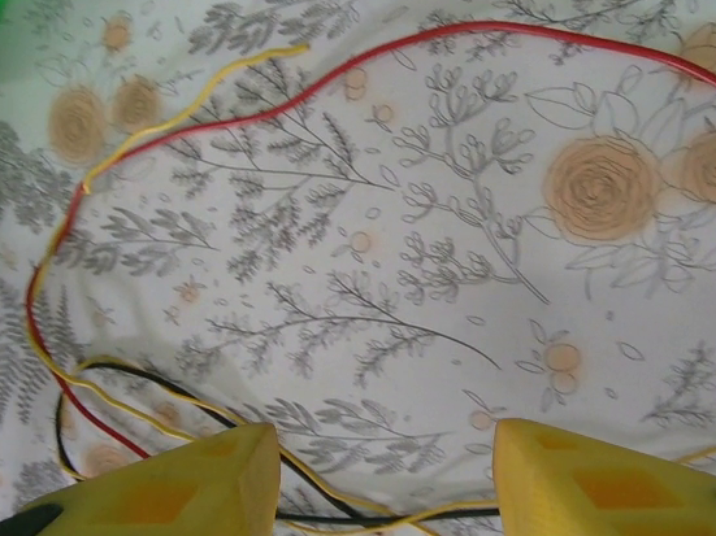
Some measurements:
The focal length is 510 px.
If you stretched a string from pixel x=377, y=515 straight to pixel x=677, y=14, how long would it be? Answer in a sentence.
Answer:
It comes to 23.2 cm.
the depth at pixel x=377, y=515? Answer in a sentence.
Answer:
It's roughly 23.1 cm from the lens.
What's the camera's distance to pixel x=597, y=101? Tell me briefly.
Answer:
Depth: 17.8 cm.
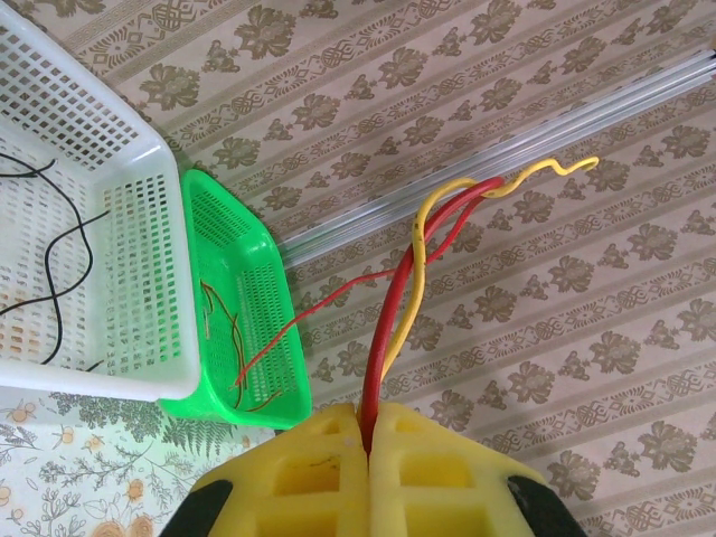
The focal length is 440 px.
If you stretched a string from the green basket at x=241, y=280 straight to pixel x=663, y=490, how long would it be? Answer in a sentence.
Answer:
It comes to 72.9 cm.
the depth at the white basket at x=123, y=224? Answer in a sentence.
Answer:
It's roughly 52.6 cm from the lens.
What's the camera's distance to the green basket at x=241, y=280? Tell me briefly.
Answer:
Depth: 80.2 cm.
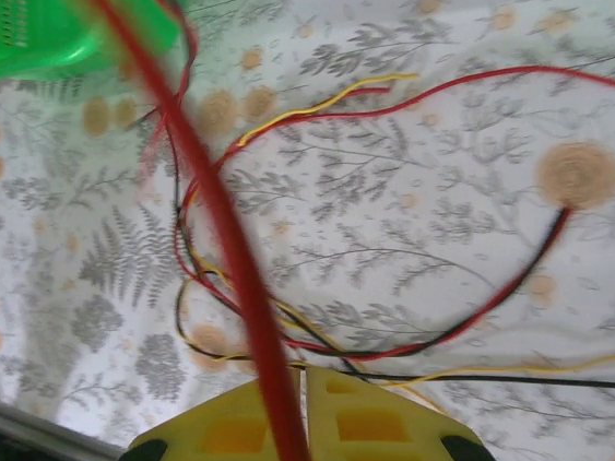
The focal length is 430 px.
If you stretched a string from pixel x=79, y=357 straight to pixel x=292, y=80, how long would it be? Answer in a sentence.
Answer:
It comes to 34.5 cm.
the depth at pixel x=392, y=55? Answer in a sentence.
Answer:
It's roughly 28.8 cm from the lens.
What's the camera's distance to pixel x=79, y=357? Tell me briefly.
Answer:
Depth: 42.7 cm.
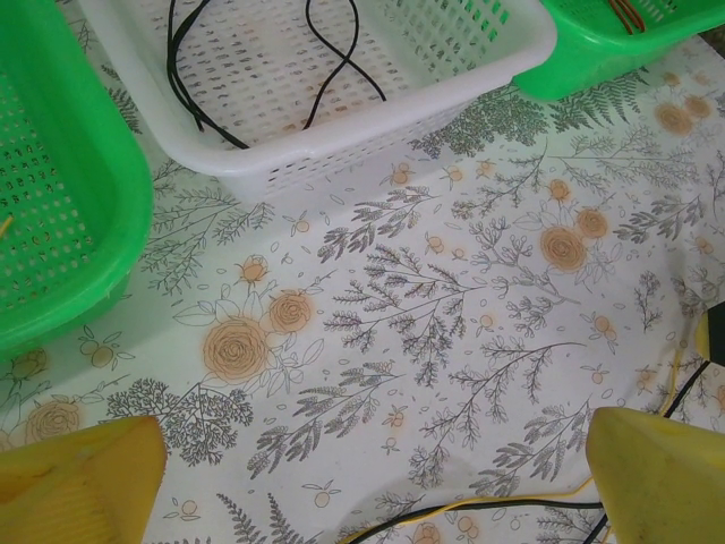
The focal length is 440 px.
If you stretched a string from pixel x=596, y=495 straight to pixel x=337, y=147, how long would it be? Answer in a sentence.
Answer:
It comes to 27.0 cm.
the depth at the white basket at x=340, y=147? Answer in a sentence.
Answer:
It's roughly 22.8 cm from the lens.
What's the camera's distance to pixel x=75, y=334? Tell me briefly.
Answer:
Depth: 26.5 cm.
